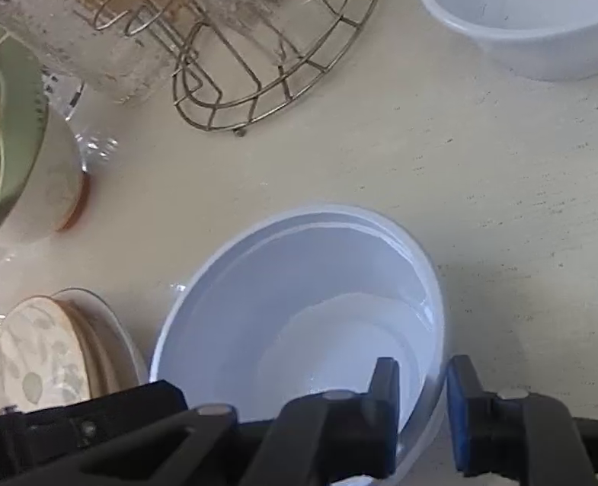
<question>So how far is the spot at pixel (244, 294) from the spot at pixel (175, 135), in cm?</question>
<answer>The distance is about 20.2cm.</answer>
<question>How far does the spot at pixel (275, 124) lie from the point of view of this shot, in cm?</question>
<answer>It's about 31.7cm away.</answer>
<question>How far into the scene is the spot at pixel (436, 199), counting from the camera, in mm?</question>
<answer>Estimated at 236mm.</answer>
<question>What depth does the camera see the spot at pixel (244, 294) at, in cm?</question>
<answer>The depth is 20.8cm.</answer>
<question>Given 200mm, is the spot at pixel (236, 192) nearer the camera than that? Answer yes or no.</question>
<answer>no</answer>
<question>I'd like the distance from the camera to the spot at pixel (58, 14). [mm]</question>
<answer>Roughly 347mm from the viewpoint.</answer>
